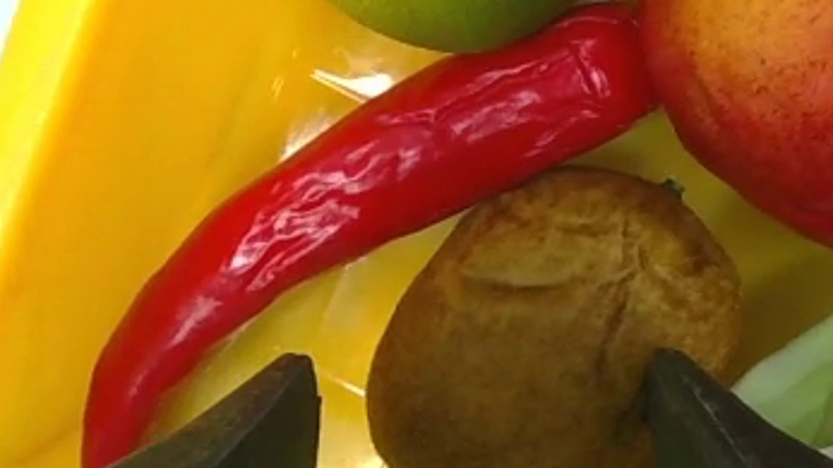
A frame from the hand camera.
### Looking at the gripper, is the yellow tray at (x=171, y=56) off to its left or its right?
left

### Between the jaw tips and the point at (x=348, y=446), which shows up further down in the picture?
The point at (x=348, y=446).

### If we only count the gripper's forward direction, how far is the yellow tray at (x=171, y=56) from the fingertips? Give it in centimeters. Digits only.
3.8

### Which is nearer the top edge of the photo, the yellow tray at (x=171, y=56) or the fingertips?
The yellow tray at (x=171, y=56).

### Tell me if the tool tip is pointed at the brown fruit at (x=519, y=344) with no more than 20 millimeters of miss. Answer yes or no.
Yes.

